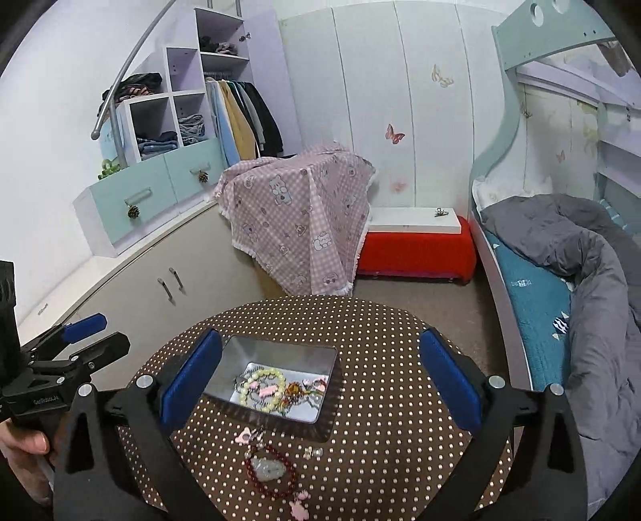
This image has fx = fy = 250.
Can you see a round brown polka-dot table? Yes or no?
yes

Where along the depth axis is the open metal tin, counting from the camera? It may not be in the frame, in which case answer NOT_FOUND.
288 millimeters

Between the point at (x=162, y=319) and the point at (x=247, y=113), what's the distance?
1145 millimeters

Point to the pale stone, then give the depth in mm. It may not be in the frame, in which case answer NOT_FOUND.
(x=271, y=471), 185 millimeters

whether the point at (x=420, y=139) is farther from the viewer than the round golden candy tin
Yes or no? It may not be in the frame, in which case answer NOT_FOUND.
NOT_FOUND

